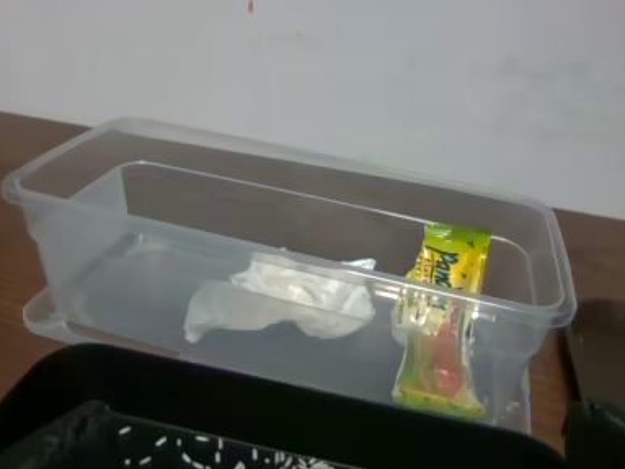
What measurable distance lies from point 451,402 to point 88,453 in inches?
9.66

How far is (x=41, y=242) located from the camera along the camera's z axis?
1.037ft

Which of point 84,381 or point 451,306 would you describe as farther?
point 84,381

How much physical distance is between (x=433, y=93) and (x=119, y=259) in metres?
0.39

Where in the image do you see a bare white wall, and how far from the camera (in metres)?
[467, 75], 0.544 metres

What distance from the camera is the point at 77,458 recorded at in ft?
0.27

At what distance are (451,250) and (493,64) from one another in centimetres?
27.5

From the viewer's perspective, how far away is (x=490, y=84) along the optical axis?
542 millimetres

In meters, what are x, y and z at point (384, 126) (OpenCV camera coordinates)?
(0.080, -0.120, 0.588)

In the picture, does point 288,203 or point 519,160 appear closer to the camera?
point 288,203

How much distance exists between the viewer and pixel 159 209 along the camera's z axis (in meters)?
0.43

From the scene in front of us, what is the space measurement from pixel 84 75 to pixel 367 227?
43.4 centimetres

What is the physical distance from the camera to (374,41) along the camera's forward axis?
21.58 inches

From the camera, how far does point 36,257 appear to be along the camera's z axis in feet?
1.38

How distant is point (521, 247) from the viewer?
1.131ft

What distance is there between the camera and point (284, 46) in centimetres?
56.9

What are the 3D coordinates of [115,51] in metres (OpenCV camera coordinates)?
(-0.223, -0.207, 0.612)

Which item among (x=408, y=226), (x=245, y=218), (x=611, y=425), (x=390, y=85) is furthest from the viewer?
(x=390, y=85)
